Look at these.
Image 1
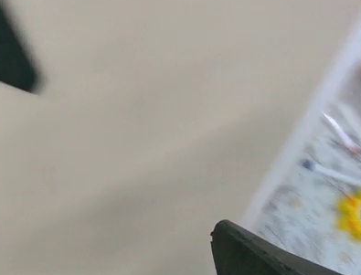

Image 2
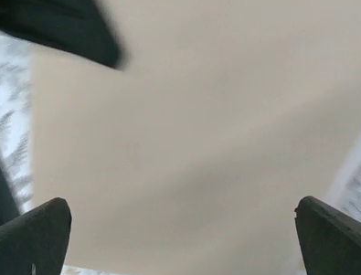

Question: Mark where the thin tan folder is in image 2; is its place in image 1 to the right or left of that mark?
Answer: Left.

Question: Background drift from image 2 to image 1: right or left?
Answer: Left.

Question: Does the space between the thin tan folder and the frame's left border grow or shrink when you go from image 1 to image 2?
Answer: Grow.

